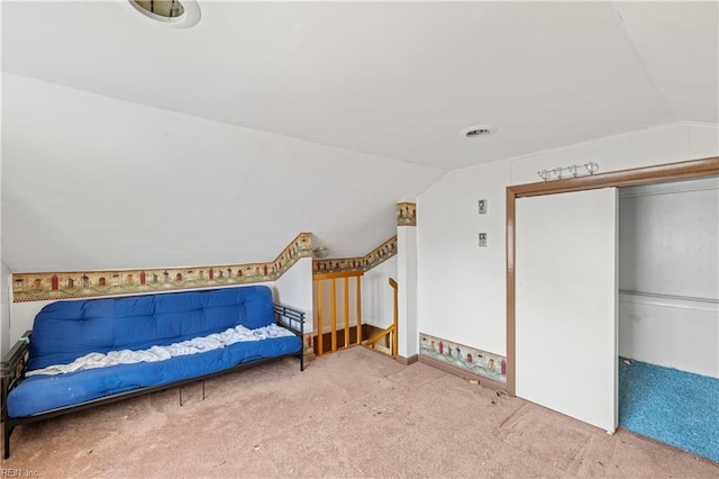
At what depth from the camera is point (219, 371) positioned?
9.46ft

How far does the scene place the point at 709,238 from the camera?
3271 mm

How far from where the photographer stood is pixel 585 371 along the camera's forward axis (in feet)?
8.19

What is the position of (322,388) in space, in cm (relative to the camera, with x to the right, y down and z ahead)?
(-34, 140, 304)

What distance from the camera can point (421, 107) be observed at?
1.81 m

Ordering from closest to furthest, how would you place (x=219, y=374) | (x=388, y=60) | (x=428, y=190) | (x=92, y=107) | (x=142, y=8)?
1. (x=142, y=8)
2. (x=388, y=60)
3. (x=92, y=107)
4. (x=219, y=374)
5. (x=428, y=190)

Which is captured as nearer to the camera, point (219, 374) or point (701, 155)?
point (701, 155)

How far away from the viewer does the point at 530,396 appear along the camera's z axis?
9.25 ft

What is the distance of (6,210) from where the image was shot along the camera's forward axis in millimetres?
2234

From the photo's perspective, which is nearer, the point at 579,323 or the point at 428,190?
the point at 579,323

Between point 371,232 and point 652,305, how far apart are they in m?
3.33

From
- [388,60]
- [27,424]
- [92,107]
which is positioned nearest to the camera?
[388,60]

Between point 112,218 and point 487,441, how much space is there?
10.8 feet

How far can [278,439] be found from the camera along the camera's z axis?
7.45 ft

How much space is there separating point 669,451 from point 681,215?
2.50 m

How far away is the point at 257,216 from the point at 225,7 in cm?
233

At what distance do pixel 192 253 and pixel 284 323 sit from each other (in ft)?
4.29

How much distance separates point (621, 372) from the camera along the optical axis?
3.39 metres

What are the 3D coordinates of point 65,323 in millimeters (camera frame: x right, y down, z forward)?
(-2522, 718, 2771)

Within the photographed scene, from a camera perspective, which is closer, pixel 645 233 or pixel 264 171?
pixel 264 171

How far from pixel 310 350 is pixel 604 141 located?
11.3 ft

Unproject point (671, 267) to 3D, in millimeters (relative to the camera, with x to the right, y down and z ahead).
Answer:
(3411, 301, 3533)

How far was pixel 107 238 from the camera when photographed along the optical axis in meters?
2.79
